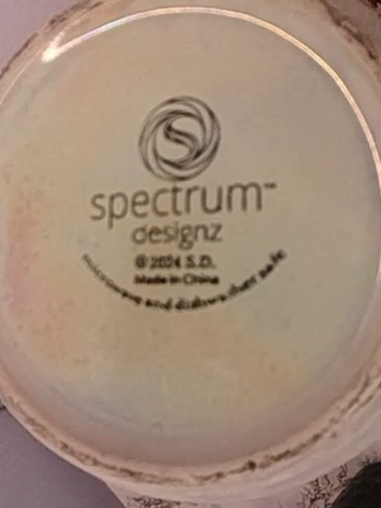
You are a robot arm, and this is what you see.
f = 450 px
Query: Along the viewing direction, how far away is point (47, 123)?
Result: 6.5 cm
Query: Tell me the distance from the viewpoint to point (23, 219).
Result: 6.5 cm
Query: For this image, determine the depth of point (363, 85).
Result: 5.0 cm
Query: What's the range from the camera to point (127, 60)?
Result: 6.2 cm
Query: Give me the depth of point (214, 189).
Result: 5.7 cm
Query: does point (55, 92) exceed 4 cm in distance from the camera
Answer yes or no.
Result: yes
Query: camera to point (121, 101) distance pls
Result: 6.2 cm
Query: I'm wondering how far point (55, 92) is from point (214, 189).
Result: 3.0 cm
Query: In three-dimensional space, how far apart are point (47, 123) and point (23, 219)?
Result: 1.5 cm
